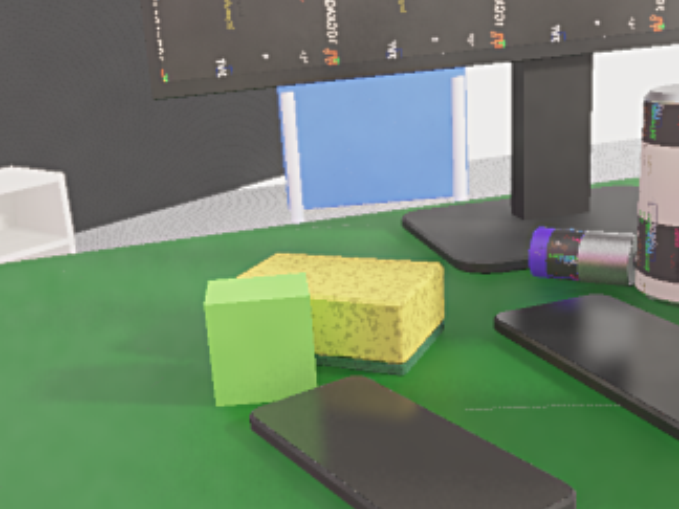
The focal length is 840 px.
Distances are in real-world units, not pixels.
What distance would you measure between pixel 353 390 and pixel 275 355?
41 mm

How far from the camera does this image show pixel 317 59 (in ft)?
1.977

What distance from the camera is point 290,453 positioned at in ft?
1.168

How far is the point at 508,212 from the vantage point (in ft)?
2.329

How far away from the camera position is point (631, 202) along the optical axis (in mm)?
715

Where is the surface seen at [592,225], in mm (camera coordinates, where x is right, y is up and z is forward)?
(189, 22, 655)

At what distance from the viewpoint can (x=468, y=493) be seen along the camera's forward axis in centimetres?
31.5

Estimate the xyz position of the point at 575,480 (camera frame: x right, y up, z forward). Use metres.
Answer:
(0.091, -0.088, 0.335)

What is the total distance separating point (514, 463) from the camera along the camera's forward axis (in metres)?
0.333

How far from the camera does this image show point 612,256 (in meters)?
0.534

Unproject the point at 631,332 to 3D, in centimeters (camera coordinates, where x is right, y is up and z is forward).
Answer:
(15.2, -4.1, 45.5)

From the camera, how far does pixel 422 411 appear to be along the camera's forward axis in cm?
38.0

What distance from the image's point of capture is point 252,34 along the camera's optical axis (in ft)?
1.928
